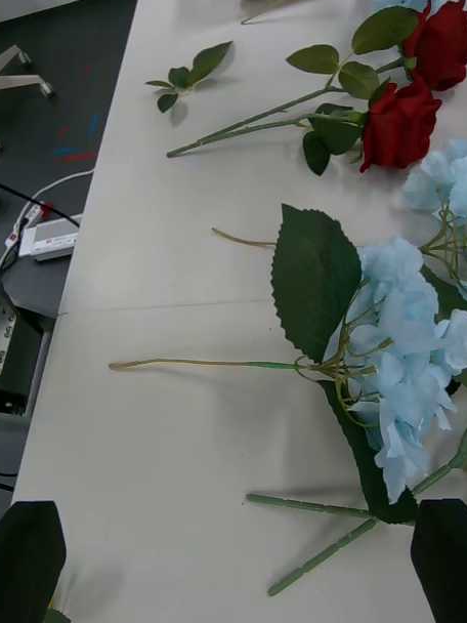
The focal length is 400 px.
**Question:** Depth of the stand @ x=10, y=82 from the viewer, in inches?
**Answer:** 75.4 inches.

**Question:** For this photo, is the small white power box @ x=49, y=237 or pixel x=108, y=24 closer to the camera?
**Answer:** The small white power box @ x=49, y=237.

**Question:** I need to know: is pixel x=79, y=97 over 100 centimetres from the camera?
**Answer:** Yes.

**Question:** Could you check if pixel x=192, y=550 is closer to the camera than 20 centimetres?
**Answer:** No.

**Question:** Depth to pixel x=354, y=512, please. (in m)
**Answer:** 0.298 metres.

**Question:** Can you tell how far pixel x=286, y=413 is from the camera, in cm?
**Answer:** 34.3 centimetres.

